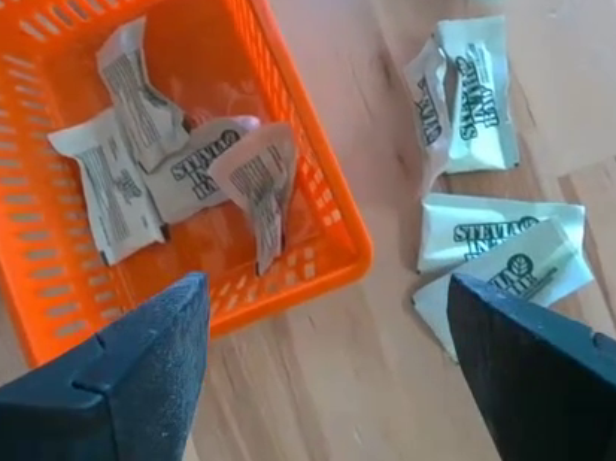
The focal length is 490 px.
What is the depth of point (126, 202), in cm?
20.0
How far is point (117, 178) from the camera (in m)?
0.201
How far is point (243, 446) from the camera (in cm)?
20.0
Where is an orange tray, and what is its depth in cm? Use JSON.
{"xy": [15, 5], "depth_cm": 18.5}
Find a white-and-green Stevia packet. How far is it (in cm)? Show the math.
Pixel: (472, 38)
Edge pixels: (471, 20), (483, 168)
Apparent size = √((483 - 471)² + (168 - 20)²) = 148 px
Actual size ≈ 6.0 cm
Depth = focal length × actual size / apparent size = 490 × 6.0 / 148 = 19.9 cm
